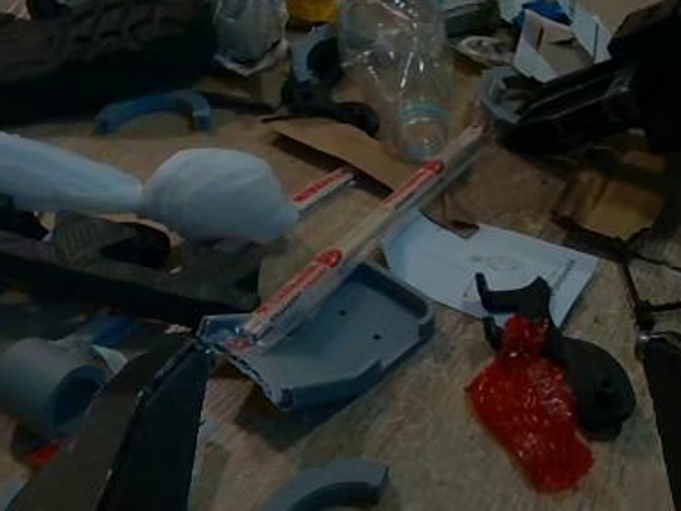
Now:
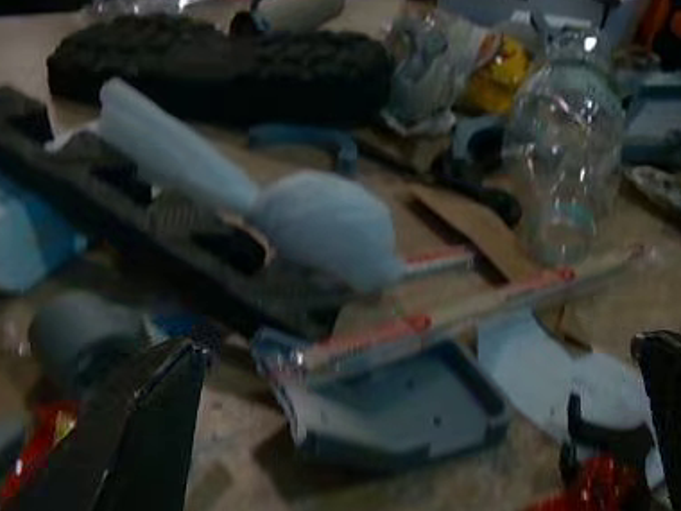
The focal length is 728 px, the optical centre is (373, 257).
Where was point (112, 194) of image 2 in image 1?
[5, 237]
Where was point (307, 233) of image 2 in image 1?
[202, 210]
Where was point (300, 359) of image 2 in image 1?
[247, 330]
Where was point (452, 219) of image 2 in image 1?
[320, 145]
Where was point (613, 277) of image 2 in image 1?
[475, 153]
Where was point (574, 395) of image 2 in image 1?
[478, 273]
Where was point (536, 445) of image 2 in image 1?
[462, 326]
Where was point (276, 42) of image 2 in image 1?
[87, 16]
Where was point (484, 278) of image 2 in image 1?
[368, 193]
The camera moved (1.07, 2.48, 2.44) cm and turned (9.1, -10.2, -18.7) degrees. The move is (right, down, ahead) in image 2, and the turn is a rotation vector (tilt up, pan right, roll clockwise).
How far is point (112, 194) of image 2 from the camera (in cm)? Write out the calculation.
Same point in image 1: (5, 237)
Lens distortion: small
Without the rotation = (5, 237) rotated by (-9.1, 10.2, 18.7) degrees = (160, 260)
Shift in y = 260 − 194 = 66 px
Pixels from centre = 260 − 257 = 3 px
Depth = (focal length × move down − pixels from centre × move ahead) ÷ shift = (728 × 2.48 − 3 × 2.44) ÷ 66 = (1805.44 − 7.32) ÷ 66 = 1798.12 ÷ 66 = 27.2 cm
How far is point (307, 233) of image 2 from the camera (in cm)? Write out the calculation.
Same point in image 1: (202, 210)
Lens distortion: small
Without the rotation = (202, 210) rotated by (-9.1, 10.2, 18.7) degrees = (338, 294)
Shift in y = 294 − 233 = 61 px
Pixels from centre = 294 − 257 = 37 px
Depth = (focal length × move down − pixels from centre × move ahead) ÷ shift = (728 × 2.48 − 37 × 2.44) ÷ 61 = (1805.44 − 90.28) ÷ 61 = 1715.16 ÷ 61 = 28.1 cm
